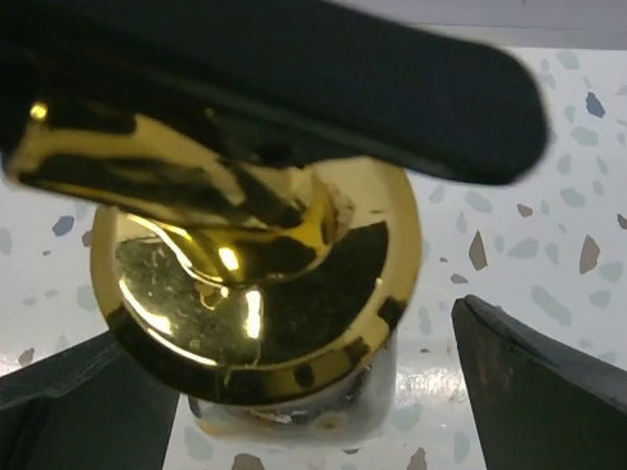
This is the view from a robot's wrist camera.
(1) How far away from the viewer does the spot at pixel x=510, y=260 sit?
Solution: 0.329 meters
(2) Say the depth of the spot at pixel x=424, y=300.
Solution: 0.321 meters
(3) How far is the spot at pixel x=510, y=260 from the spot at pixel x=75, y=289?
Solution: 0.282 meters
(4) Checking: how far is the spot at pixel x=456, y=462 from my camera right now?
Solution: 0.289 meters
